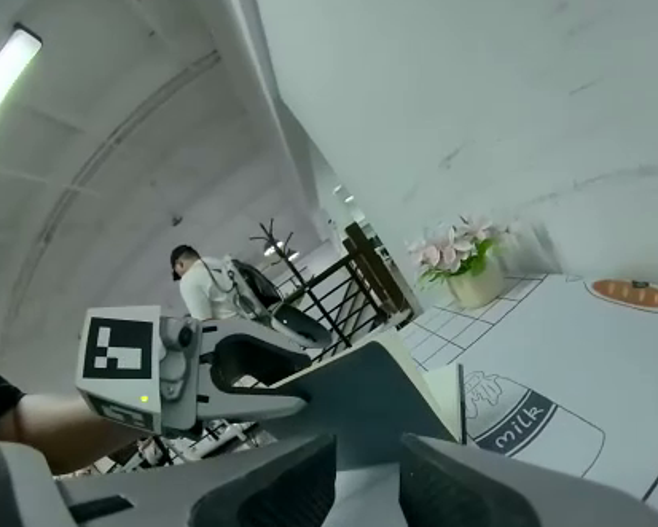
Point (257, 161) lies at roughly 177.8 inches from the camera.
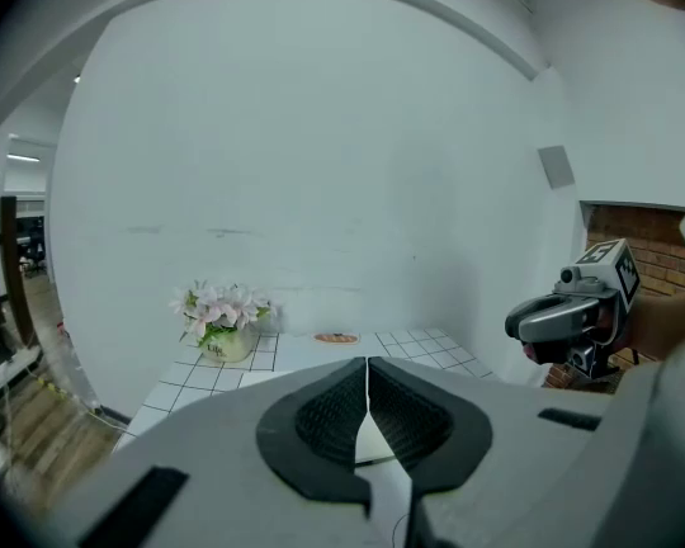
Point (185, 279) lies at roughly 19.9 inches from the camera.
